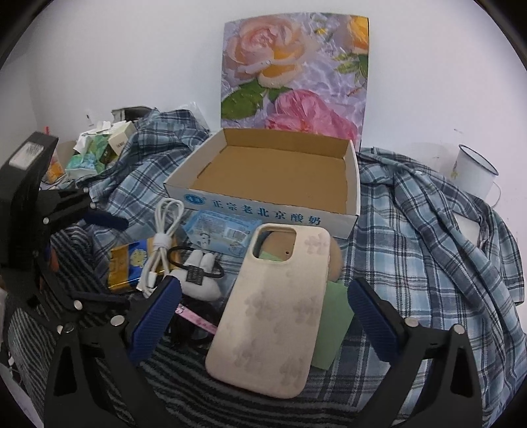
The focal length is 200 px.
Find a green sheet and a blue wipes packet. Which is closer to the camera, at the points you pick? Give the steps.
Green sheet: at (333, 329), depth ≈ 13.1 cm
Blue wipes packet: at (224, 230), depth ≈ 19.7 cm
Compare the depths: 13.1 < 19.7
Closer to the camera: green sheet
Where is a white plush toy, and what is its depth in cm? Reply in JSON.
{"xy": [203, 291], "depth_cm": 15.3}
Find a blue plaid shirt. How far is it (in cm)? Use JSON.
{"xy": [412, 247], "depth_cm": 18.8}
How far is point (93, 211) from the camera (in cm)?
15.9
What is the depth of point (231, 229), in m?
0.196
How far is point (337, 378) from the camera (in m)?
0.112
